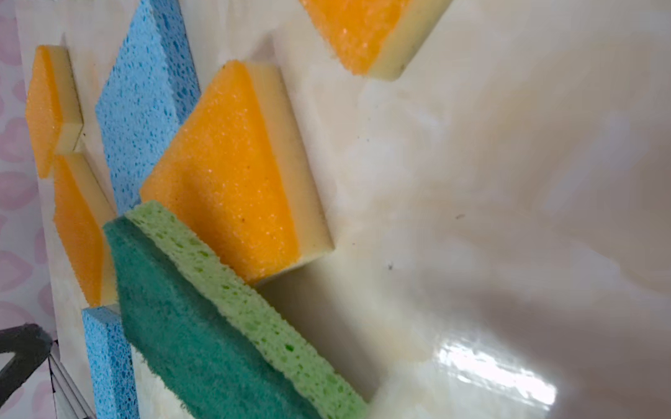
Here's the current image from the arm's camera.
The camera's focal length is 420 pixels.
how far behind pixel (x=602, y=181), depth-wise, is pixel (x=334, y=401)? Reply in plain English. Depth difference is 0.049 meters.
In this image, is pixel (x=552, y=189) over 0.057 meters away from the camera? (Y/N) Y.
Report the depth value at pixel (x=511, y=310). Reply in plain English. Maybe 0.100 meters.
